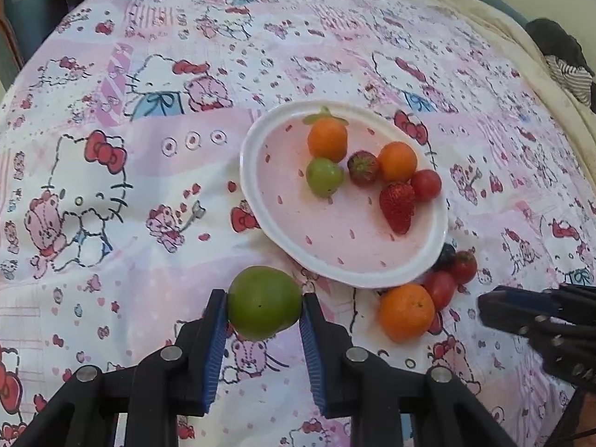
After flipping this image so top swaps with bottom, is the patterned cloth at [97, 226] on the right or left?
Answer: Left
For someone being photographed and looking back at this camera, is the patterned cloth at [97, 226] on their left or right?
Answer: Right
